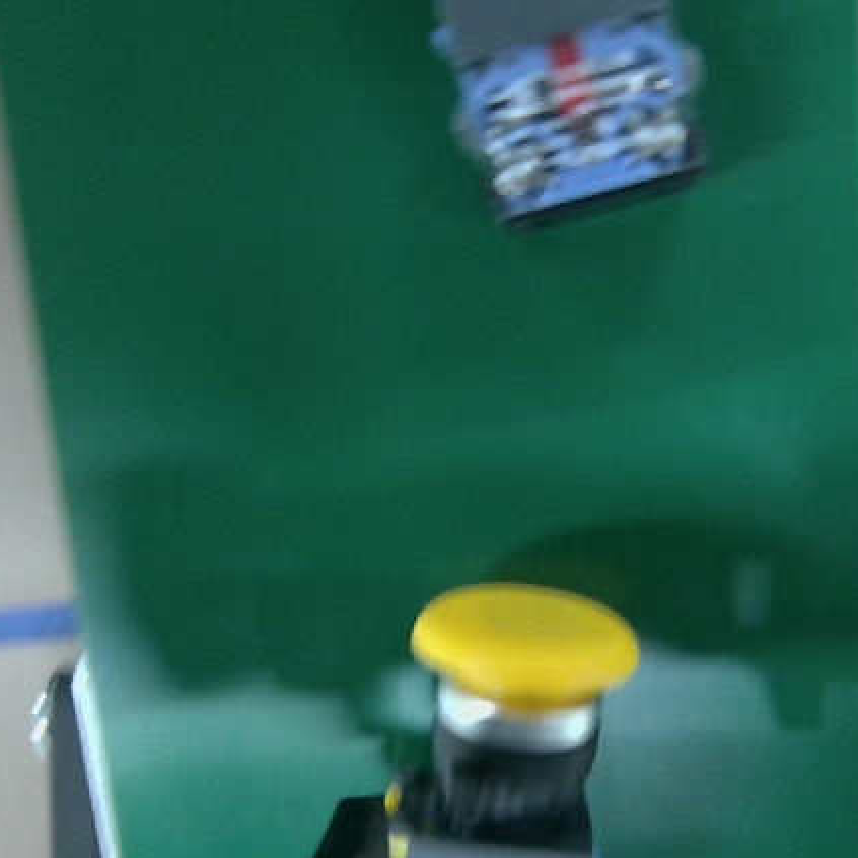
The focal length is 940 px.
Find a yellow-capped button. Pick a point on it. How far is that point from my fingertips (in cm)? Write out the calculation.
Where the fingertips would meet: pixel (622, 827), depth ≈ 16.0 cm
Yellow-capped button: pixel (528, 648), depth ≈ 17.7 cm
Ahead = object depth - fingertip depth = 17.7 - 16.0 = 1.7 cm
Right of the fingertips ≈ -1.6 cm
Down from the fingertips ≈ -2.8 cm
Distance = sqrt(ahead^2 + right^2 + down^2) = sqrt(1.7^2 + (-1.6)^2 + (-2.8)^2) = 3.6 cm
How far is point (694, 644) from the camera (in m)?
0.196
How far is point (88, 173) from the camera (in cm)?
18.1
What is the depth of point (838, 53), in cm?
17.6
